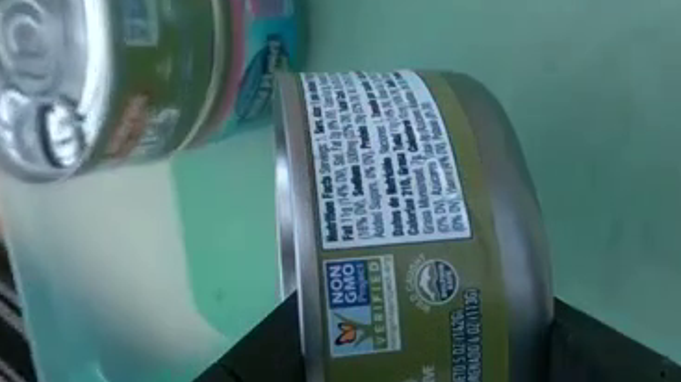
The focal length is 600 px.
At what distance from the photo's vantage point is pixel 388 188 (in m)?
0.087

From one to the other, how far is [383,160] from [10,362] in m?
0.370

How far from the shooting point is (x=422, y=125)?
94 mm

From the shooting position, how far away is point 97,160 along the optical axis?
17.3 cm

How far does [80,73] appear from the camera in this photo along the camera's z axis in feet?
0.529

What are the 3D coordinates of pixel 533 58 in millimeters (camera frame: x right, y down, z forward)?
(55, -37, 168)

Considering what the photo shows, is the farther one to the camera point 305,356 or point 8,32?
point 8,32

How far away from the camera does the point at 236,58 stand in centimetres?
17.9

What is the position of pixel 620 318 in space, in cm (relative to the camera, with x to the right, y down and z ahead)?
(8.2, 3.7, 17.1)

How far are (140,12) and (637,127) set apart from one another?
0.132 metres

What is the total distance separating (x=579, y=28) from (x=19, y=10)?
152 mm

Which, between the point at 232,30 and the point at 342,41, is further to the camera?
the point at 342,41

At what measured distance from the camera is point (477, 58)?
0.177 metres

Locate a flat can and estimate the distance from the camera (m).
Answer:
(401, 301), 0.081 m

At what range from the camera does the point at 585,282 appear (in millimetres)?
175

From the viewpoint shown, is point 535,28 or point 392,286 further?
point 535,28

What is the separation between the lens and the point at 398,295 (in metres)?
0.081

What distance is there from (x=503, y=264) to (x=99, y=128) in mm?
121
